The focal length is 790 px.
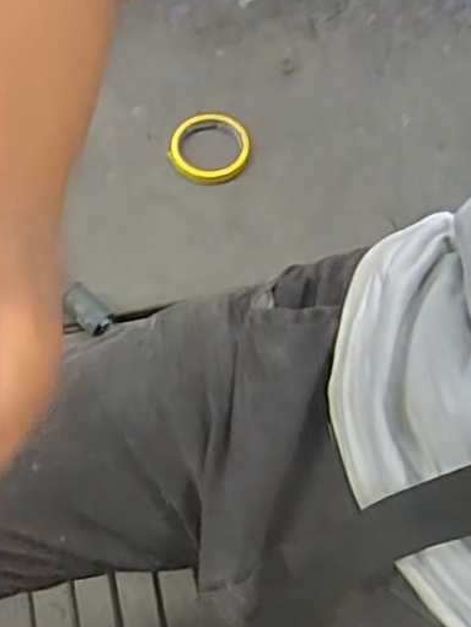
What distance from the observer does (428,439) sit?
43.3 centimetres

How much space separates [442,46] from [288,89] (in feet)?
0.674

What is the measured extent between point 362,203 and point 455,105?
0.196 metres

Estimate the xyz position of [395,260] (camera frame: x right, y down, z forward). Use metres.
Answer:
(0.098, -0.034, 0.512)

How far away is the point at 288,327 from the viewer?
1.672 feet

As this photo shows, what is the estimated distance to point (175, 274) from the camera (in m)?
0.866

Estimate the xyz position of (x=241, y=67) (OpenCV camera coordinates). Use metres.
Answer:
(0.006, -0.320, 1.023)

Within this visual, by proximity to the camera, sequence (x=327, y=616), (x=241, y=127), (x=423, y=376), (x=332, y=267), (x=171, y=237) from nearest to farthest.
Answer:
(x=423, y=376)
(x=327, y=616)
(x=332, y=267)
(x=171, y=237)
(x=241, y=127)

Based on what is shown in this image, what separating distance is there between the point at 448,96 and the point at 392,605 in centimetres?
71.7

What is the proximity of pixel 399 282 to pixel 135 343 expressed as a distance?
0.585 ft

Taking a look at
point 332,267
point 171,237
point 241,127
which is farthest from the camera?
point 241,127

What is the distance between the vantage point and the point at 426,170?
3.147ft

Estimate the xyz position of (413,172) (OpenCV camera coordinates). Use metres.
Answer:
(0.205, -0.166, 0.958)

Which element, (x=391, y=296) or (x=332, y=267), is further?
(x=332, y=267)

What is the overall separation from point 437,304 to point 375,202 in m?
0.476

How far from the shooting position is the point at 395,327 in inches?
18.93

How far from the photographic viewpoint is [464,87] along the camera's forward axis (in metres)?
1.027

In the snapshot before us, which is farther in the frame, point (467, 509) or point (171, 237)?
point (171, 237)

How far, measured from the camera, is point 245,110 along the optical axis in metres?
1.002

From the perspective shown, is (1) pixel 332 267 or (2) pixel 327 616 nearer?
(2) pixel 327 616

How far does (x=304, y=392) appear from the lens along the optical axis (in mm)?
487

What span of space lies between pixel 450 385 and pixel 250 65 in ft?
2.259

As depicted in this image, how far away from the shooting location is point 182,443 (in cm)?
54.0
